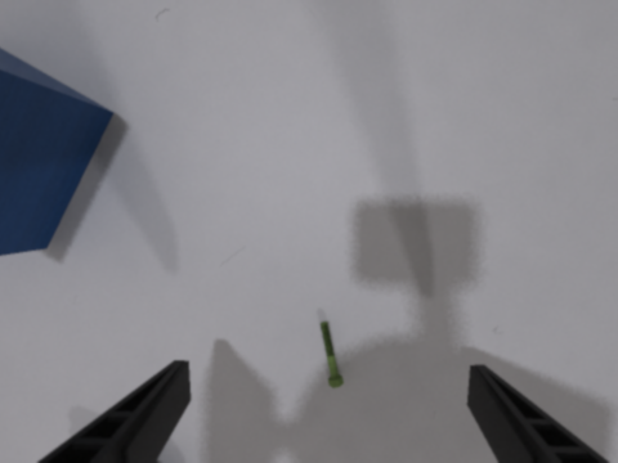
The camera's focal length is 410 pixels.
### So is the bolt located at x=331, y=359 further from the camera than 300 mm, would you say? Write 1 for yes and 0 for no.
0

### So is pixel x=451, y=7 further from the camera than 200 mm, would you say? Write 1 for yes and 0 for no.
0

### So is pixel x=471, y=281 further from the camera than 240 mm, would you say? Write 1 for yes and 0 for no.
0

